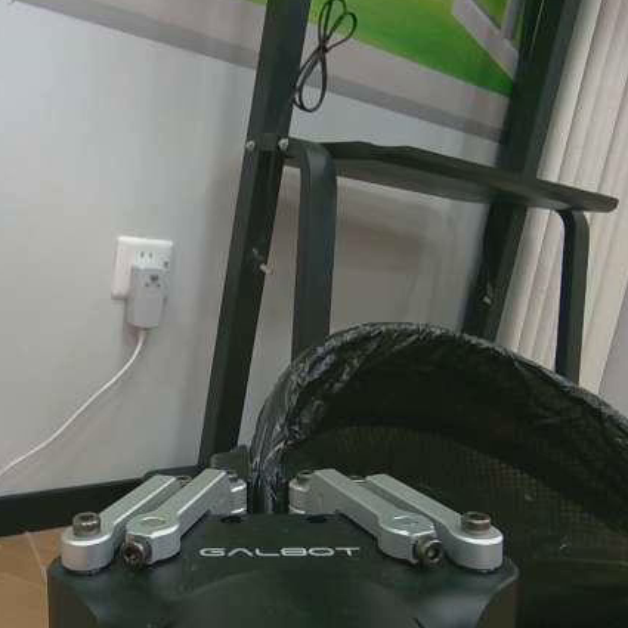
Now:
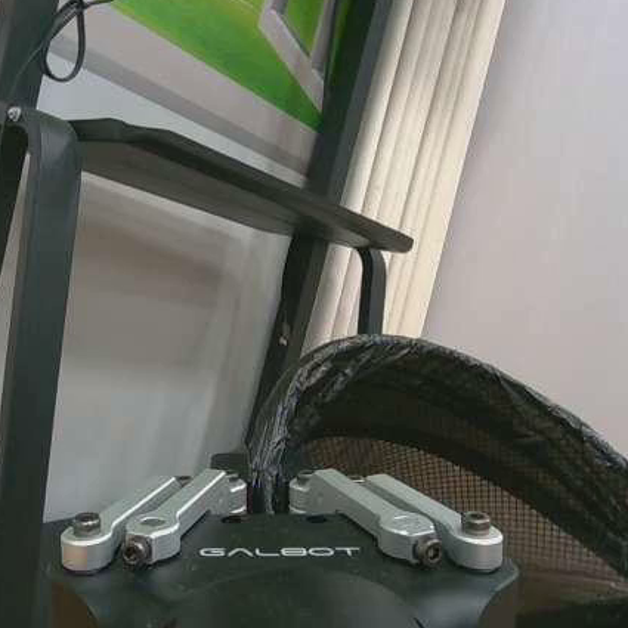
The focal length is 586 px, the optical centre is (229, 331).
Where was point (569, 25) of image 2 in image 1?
out of view
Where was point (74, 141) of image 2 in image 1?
[330, 161]
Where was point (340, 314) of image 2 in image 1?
[539, 273]
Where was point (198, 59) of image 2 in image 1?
[399, 56]
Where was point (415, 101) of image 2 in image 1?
[617, 53]
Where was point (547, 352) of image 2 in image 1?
out of view
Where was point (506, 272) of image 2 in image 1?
out of view
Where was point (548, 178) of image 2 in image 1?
out of view
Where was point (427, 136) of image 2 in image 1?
out of view
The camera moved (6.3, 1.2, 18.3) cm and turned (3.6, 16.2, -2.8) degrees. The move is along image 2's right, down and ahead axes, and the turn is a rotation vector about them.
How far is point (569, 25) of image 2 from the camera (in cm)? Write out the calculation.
In image 1: out of view, so can't triangulate
Estimated depth ≈ 114.3 cm
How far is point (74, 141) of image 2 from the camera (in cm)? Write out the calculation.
In image 1: (330, 161)
Lens distortion: small
Corrected for the turn = (330, 161) rotated by (-3.6, -16.2, 2.8) degrees = (170, 203)
Parallax in x = 170 - 74 = 96 px
Pixels from centre = 170 - 229 = -59 px
Depth = (focal length · move right - pixels from centre · move ahead) / parallax = (586 · 6.3 - (-59) · 18.3) / 96 = (3691.8 - (-1079.7)) / 96 = 4771.5 / 96 = 49.7 cm
